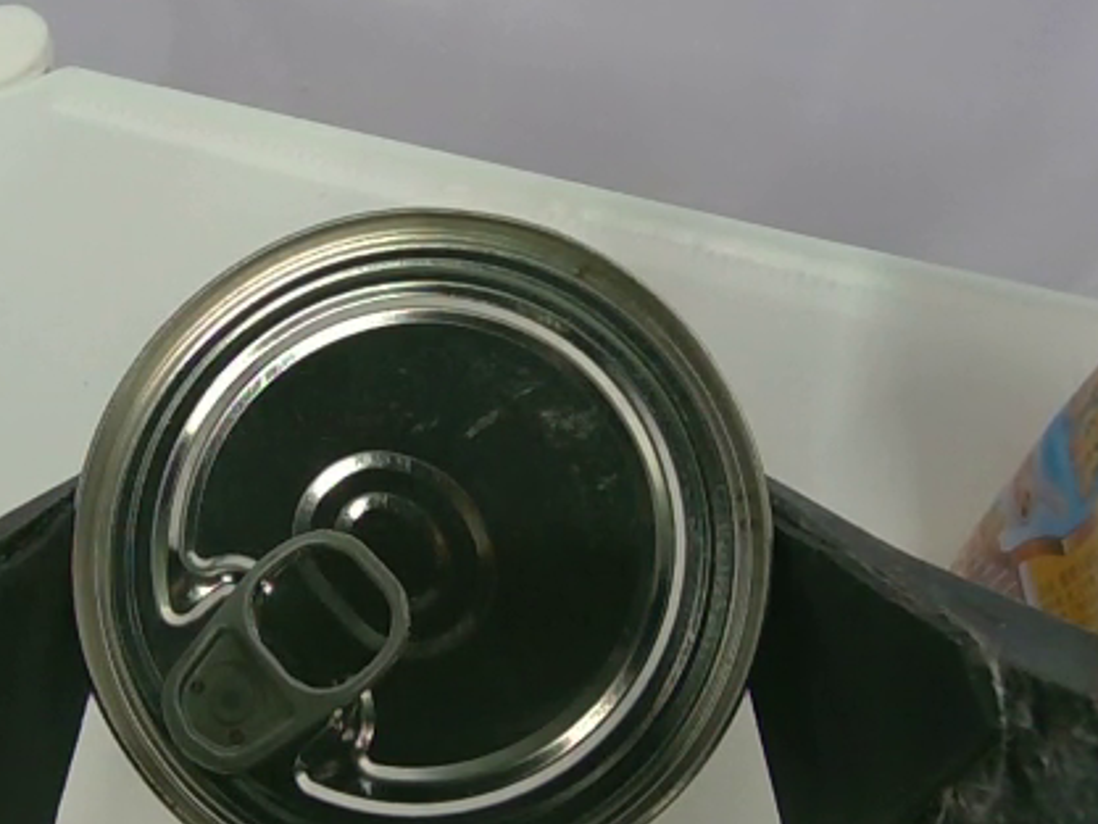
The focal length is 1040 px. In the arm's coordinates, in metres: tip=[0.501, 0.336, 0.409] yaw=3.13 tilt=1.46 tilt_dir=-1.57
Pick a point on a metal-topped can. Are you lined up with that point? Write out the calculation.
Metal-topped can: pixel (425, 540)
Going straight down, the gripper lands at: (420, 490)
Error right in the picture ≈ 0.003 m
Error up in the picture ≈ -0.020 m
Picture right, in the arm's axes = (cos(yaw), sin(yaw)) = (cos(3.13), sin(3.13)) = (-1.000, 0.012)
Picture up, in the arm's axes = (-sin(yaw), cos(yaw)) = (-0.012, -1.000)
Move = error right × picture right + error up × picture up = 0.003 × (-1.000, 0.012) + (-0.020) × (-0.012, -1.000) = (-0.003, 0.020) m
Goal = tip + move = (0.501, 0.336) + (-0.003, 0.020) = (0.498, 0.356) m
Length of the move = √((-0.003)² + 0.020²) = 0.02022 m
Lined up (within 0.02 m)? 0.02022 ≥ 0.02, so no
